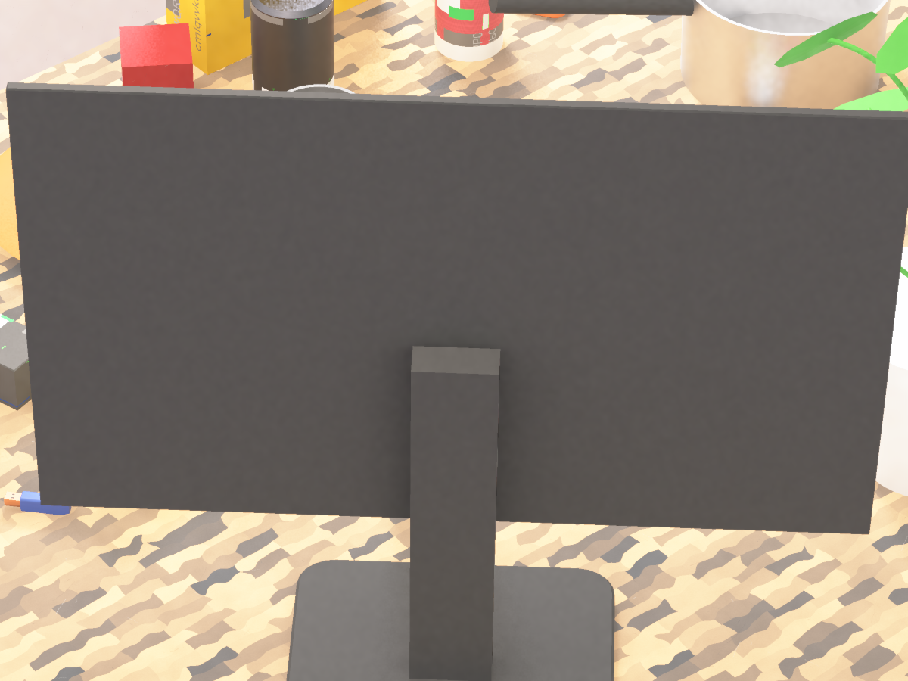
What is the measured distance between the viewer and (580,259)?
2.189 m

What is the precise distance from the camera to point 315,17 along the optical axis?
2803 mm

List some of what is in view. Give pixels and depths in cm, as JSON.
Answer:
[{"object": "can", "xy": [291, 43], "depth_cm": 281.1}]

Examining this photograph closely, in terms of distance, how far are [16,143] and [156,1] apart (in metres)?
1.260

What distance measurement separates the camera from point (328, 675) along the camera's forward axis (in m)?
2.391

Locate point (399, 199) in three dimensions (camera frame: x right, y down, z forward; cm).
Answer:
(-3.3, -8.6, 216.5)

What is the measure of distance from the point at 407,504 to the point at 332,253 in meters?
0.212

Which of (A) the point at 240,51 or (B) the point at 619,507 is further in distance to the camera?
(A) the point at 240,51

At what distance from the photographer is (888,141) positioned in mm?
2122

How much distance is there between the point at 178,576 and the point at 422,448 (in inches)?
11.64

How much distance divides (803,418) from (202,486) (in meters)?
0.393

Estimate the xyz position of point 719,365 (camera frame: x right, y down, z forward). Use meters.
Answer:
(0.167, 0.015, 2.238)

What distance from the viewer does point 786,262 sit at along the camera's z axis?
2184mm

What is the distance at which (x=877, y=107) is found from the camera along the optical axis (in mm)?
2555

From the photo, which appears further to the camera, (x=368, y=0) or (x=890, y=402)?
(x=368, y=0)

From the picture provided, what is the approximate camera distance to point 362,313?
2.223 metres

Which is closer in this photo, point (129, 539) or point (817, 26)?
point (129, 539)

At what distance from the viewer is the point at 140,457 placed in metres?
2.308
